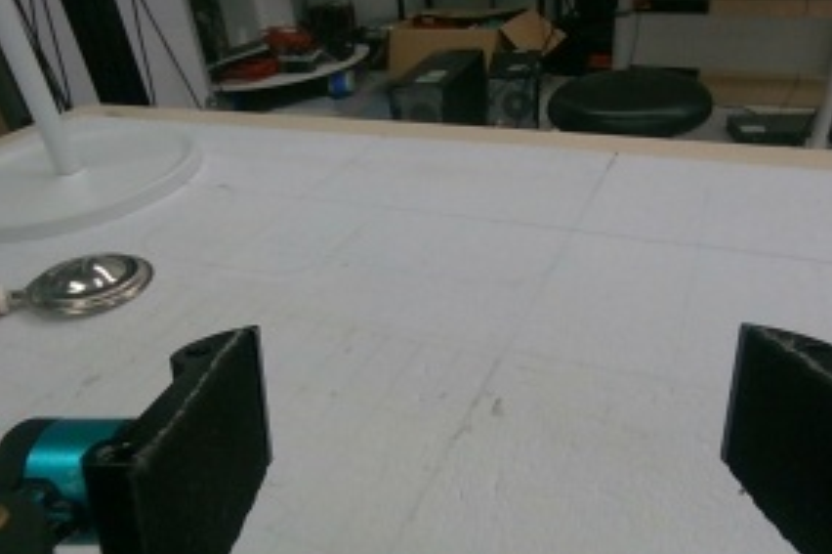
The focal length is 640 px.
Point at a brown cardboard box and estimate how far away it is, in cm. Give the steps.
Location: (528, 33)
Edge pixels: (391, 47), (551, 27)
Size in the image = √((551 − 391)² + (47 − 27)²) = 161 px
Actual size ≈ 68.8 cm
Distance from the camera = focal length × actual size ÷ size in the image = 640 × 68.8 ÷ 161 = 273.5 cm
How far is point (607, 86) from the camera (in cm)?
130.3
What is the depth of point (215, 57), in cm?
290.2
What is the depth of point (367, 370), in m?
0.299
